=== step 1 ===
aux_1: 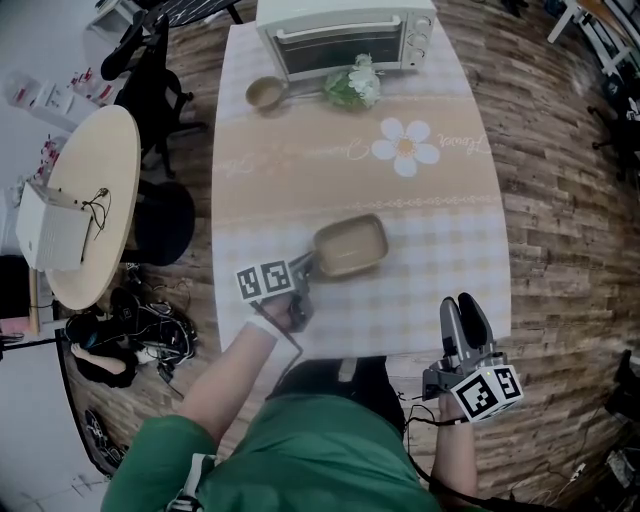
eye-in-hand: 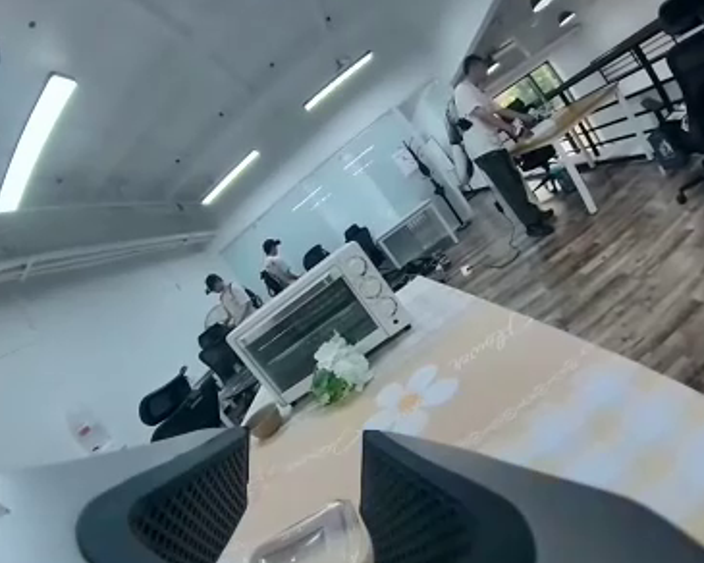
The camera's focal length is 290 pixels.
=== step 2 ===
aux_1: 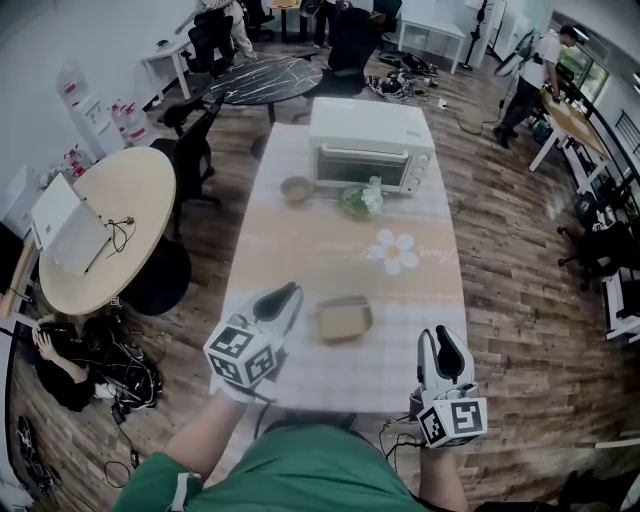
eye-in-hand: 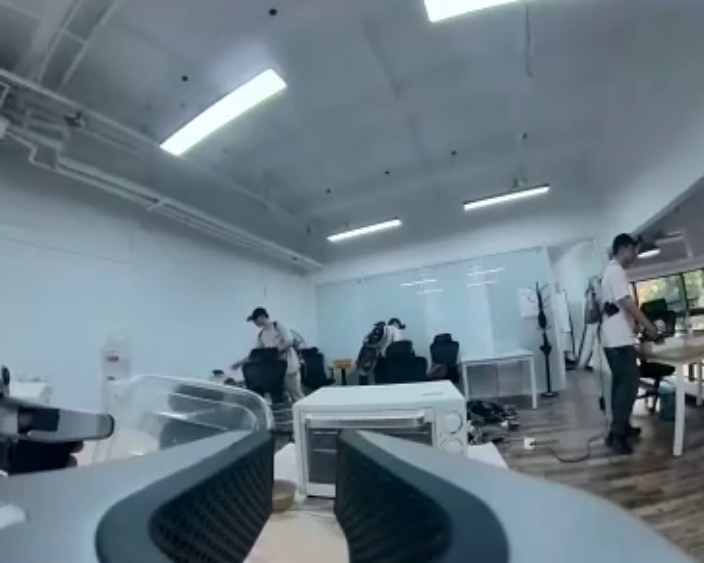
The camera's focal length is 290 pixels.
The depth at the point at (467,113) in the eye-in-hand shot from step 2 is 3.27 metres.
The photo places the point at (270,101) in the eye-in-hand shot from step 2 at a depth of 2.70 metres.
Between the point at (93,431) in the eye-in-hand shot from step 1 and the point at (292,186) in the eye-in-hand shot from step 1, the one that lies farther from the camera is the point at (292,186) in the eye-in-hand shot from step 1.
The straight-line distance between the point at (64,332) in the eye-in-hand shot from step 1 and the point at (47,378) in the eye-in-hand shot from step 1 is 0.58 metres.
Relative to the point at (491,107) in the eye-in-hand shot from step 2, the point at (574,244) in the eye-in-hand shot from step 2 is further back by 1.04 metres.
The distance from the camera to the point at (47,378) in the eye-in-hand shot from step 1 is 1.76 metres.
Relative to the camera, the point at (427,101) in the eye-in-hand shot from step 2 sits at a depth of 3.05 metres.
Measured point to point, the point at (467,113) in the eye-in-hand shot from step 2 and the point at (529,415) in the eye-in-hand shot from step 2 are 3.77 metres apart.
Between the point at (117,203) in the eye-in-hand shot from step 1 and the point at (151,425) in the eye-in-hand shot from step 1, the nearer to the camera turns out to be the point at (151,425) in the eye-in-hand shot from step 1.
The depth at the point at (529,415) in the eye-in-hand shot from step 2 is 3.22 metres.
